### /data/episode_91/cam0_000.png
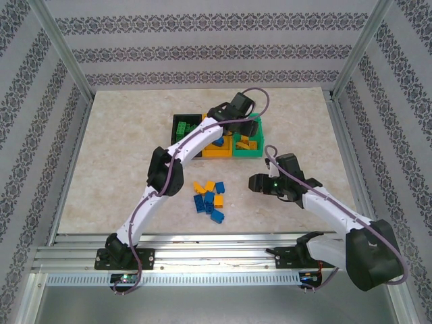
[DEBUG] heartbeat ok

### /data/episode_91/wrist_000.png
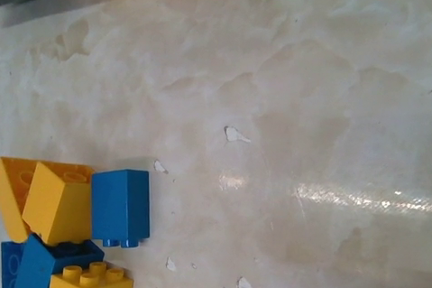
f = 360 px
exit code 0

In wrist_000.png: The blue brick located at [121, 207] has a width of 1.3 inches.
